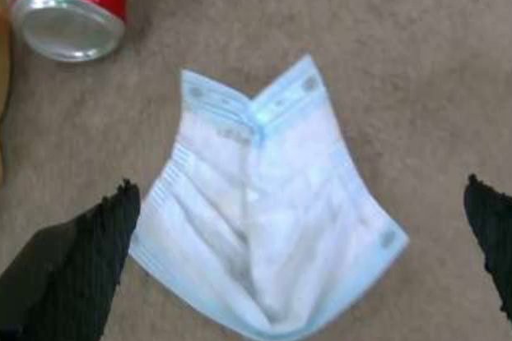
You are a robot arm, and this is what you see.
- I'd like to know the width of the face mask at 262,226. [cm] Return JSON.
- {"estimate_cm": 11.0}
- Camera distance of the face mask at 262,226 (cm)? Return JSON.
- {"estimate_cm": 19.5}
